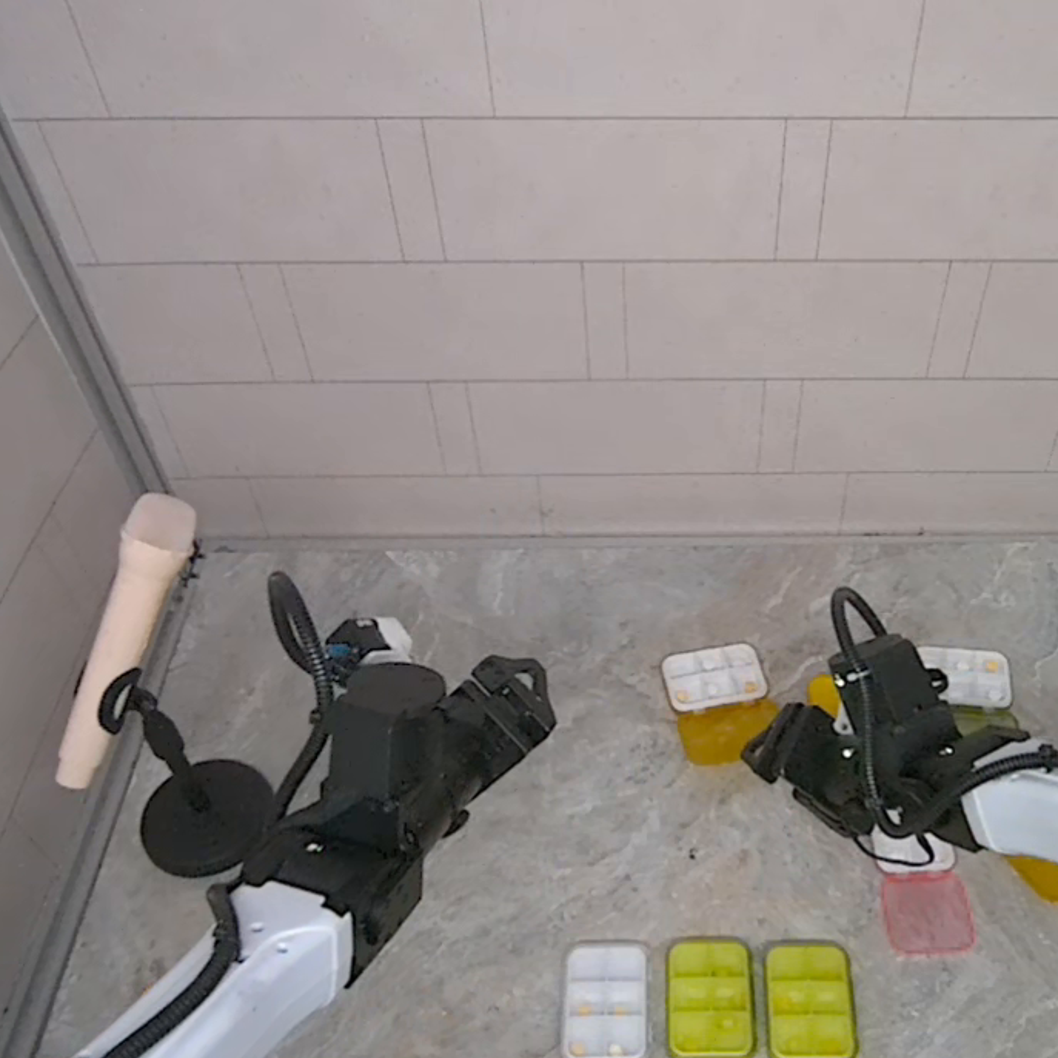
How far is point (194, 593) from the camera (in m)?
1.198
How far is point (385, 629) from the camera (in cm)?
77.8
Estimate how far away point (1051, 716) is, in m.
1.086
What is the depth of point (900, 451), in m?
1.191
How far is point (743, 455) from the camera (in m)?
1.182
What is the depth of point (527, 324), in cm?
106.1
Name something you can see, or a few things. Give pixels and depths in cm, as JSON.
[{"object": "clear white pillbox", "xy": [604, 977], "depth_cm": 89.8}, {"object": "black microphone stand", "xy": [202, 820], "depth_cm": 98.7}, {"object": "beige microphone", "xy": [159, 530], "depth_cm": 79.4}, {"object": "pink pillbox", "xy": [924, 912], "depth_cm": 95.4}]
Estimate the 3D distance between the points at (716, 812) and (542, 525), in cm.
41.2
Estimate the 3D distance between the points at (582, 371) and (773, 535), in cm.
29.0
